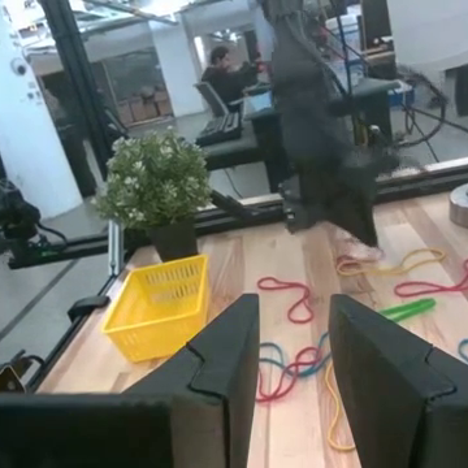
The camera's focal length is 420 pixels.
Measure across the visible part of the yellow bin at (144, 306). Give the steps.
True size: about 12.1 cm
Opposite edges: (102, 323), (208, 299)
Apparent size = sqrt((208 - 102)^2 + (323 - 299)^2) = 109 px
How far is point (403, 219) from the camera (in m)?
0.69
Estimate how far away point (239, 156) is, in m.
1.28
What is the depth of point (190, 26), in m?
4.02
